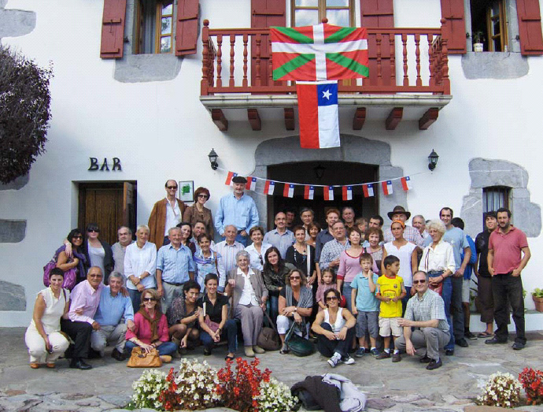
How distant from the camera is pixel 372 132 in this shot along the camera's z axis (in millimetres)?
7992

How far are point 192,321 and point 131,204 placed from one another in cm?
244

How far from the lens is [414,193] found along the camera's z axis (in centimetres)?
788

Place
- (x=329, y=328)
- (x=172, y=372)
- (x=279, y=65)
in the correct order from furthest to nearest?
(x=279, y=65) > (x=329, y=328) > (x=172, y=372)

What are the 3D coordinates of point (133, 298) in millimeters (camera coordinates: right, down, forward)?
(-1616, 1077, 6535)

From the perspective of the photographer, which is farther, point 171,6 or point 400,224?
point 171,6

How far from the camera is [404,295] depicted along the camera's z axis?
5.85m

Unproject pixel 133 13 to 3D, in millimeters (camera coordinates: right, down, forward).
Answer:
(-2036, -2831, 8234)

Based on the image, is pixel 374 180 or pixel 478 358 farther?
pixel 374 180

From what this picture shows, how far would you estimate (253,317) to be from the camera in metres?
6.16

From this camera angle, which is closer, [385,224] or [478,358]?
[478,358]

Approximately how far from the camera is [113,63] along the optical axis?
811 centimetres

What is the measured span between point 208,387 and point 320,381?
902mm

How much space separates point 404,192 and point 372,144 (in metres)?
0.82

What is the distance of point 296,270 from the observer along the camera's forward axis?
627cm

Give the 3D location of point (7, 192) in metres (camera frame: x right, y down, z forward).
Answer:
(-3.80, -0.19, 8.04)

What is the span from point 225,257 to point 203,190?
1.09 metres

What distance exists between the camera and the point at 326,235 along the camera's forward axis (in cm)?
679

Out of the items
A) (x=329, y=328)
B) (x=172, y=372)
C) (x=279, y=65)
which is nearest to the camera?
(x=172, y=372)

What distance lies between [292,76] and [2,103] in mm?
3577

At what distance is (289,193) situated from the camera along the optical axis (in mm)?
7828

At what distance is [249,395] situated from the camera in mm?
4422

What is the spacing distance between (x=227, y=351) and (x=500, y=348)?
10.1 ft
